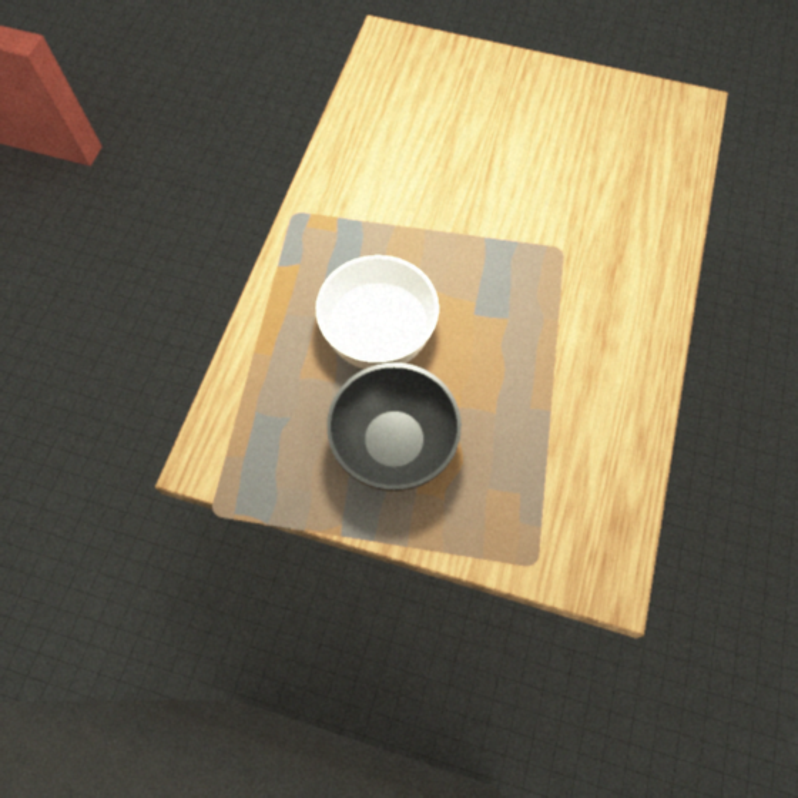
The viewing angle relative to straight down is 23 deg.
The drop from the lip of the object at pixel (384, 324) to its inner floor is 4.3 cm.
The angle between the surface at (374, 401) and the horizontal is 35 deg.
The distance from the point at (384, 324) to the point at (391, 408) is 11.6 cm.
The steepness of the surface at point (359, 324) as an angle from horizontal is 0 deg.
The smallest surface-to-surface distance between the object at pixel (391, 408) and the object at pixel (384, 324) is 0.7 cm.
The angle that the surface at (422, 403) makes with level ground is 37 deg.
